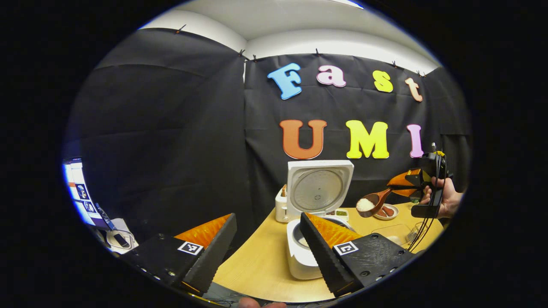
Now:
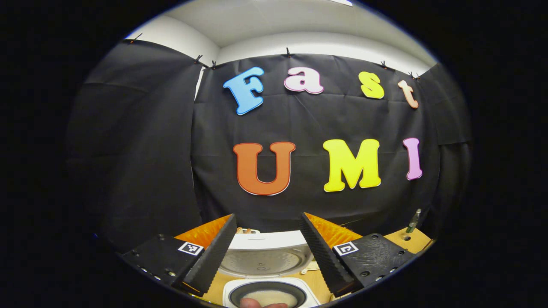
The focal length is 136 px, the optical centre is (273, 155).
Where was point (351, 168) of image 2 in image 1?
[366, 142]
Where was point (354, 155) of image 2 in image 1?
[368, 133]
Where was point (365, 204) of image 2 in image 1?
[377, 172]
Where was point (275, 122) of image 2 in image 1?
[311, 106]
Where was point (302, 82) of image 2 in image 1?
[330, 77]
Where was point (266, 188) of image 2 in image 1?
[304, 153]
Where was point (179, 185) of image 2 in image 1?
[235, 152]
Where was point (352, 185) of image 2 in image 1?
[367, 155]
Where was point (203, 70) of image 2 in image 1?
[245, 62]
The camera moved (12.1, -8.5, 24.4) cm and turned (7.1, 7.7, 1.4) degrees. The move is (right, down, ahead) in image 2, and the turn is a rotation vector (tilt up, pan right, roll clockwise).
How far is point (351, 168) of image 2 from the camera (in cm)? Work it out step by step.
Same point in image 1: (366, 142)
Lens distortion: too large to triangulate
Depth: about 59.2 cm
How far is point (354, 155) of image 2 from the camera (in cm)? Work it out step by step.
Same point in image 1: (368, 133)
Lens distortion: too large to triangulate
Depth: about 59.5 cm
